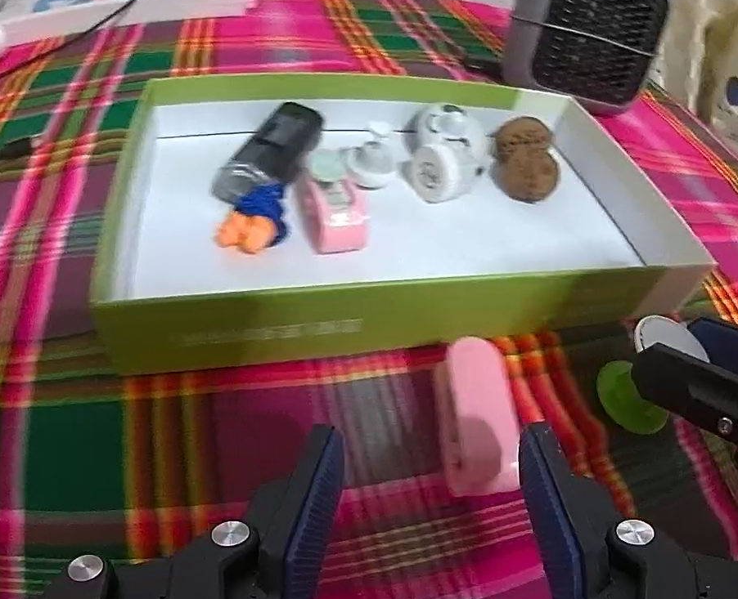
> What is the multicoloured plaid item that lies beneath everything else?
A tablecloth or cloth covering
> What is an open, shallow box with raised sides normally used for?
Holding or storing small items
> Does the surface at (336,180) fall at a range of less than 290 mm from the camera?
Yes
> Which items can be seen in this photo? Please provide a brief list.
Open box, small assorted objects, tablecloth, gripper fingers
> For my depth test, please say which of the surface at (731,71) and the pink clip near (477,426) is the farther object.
The surface at (731,71), I'd say.
